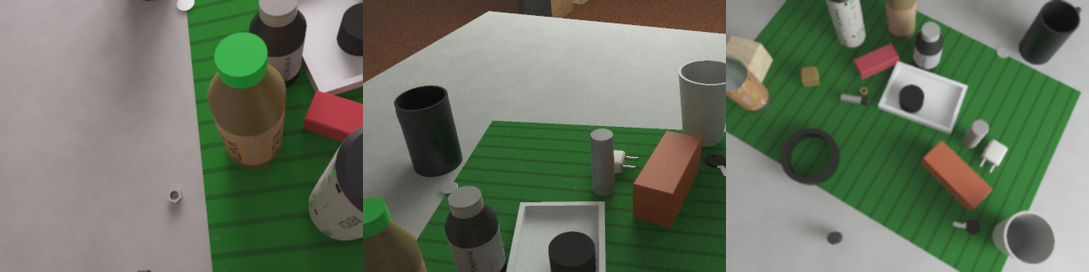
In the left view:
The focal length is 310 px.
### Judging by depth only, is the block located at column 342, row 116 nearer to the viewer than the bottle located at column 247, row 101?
Nope.

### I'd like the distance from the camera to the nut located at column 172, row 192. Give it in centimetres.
Depth: 31.0 cm.

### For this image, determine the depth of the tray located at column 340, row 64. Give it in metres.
It's about 0.313 m away.

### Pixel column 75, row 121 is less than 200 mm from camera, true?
Nope.

